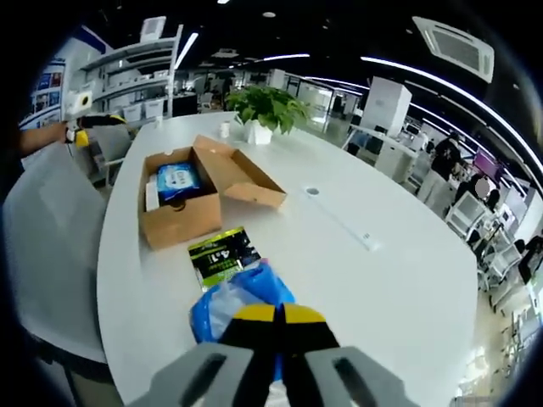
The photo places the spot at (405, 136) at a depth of 373.0 cm.
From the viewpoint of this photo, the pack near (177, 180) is 41.1 cm away.
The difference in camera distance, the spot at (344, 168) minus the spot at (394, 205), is 18.0 cm.
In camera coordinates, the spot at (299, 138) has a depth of 103.7 cm.
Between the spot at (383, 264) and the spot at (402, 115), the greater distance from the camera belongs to the spot at (402, 115).
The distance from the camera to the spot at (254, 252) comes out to 32.1 cm.
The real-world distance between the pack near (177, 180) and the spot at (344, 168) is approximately 68.0 cm.
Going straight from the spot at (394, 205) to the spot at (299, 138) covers 71.0 cm.
